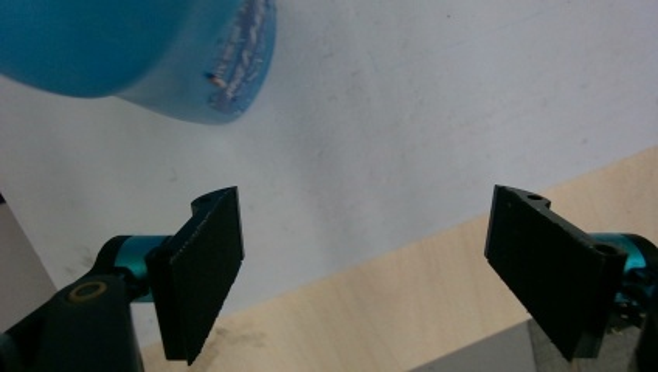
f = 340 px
What distance separates the surface at x=509, y=278 from the camera? Answer: Somewhere near 9.2 centimetres.
For this image, determine the depth of the surface at x=96, y=189. Answer: Roughly 21.6 centimetres.
How far from the camera would you say the surface at x=69, y=265 is? Answer: I'd say 22.1 centimetres.
Could you work out the distance between the surface at x=467, y=68 and the surface at x=509, y=278? Answer: I get 18.4 centimetres.
What distance separates the surface at x=467, y=68 from the camera? Answer: Its depth is about 23.4 centimetres.
For this image, determine the depth of the surface at x=491, y=42. Answer: The depth is 23.3 centimetres.
Looking at this photo, what's the depth of the surface at x=261, y=219? Answer: It's about 23.2 centimetres away.
What distance separates the surface at x=241, y=197 from the camera? Answer: Around 22.8 centimetres.
